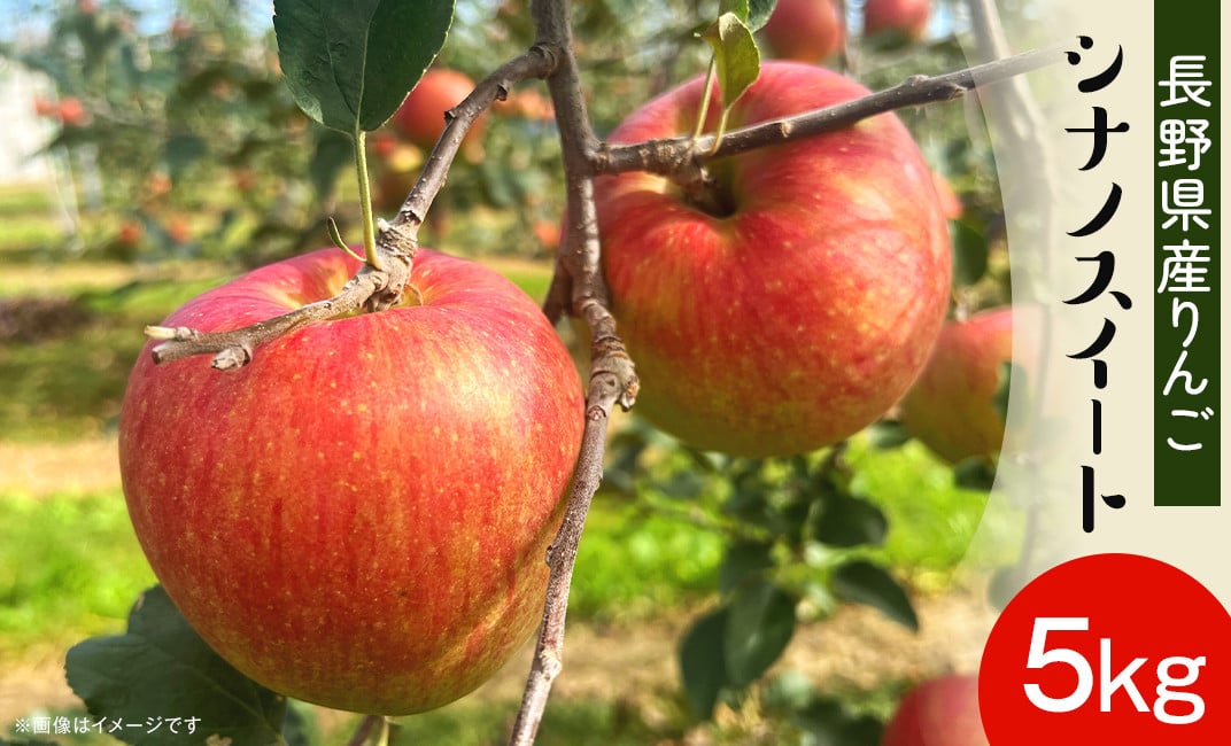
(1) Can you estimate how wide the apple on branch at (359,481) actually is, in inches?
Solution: Around 3.6 inches across.
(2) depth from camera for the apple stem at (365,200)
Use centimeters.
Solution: 30.2 centimeters, roughly.
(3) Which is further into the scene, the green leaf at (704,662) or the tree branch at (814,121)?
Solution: The green leaf lies farther out.
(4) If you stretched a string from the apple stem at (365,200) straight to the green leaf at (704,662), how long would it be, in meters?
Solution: Best guess: 0.378 meters.
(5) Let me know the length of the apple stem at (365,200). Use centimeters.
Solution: Best guess, 2.9 centimeters.
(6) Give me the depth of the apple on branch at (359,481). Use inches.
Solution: Somewhere near 11.6 inches.
